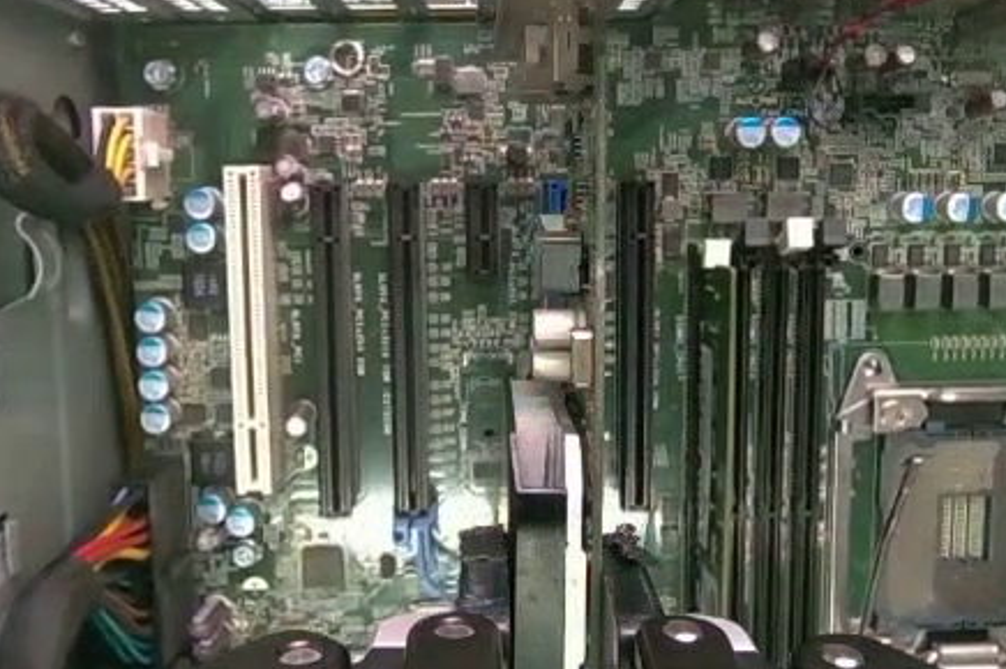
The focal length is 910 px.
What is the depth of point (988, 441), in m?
0.255
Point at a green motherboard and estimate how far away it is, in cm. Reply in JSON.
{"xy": [928, 128], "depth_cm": 24.8}
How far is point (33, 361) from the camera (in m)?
0.208
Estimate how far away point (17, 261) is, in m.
0.202
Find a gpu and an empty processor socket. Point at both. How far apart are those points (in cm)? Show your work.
Gpu: at (547, 589), depth ≈ 12.9 cm
Empty processor socket: at (963, 520), depth ≈ 25.8 cm
Gap in the image plane ≈ 12.7 cm
Depth gap = 25.8 - 12.9 = 12.9 cm
Straight-line distance = √(gap in the image plane² + depth gap²) = √(12.7² + 12.9²) = 18.1 cm
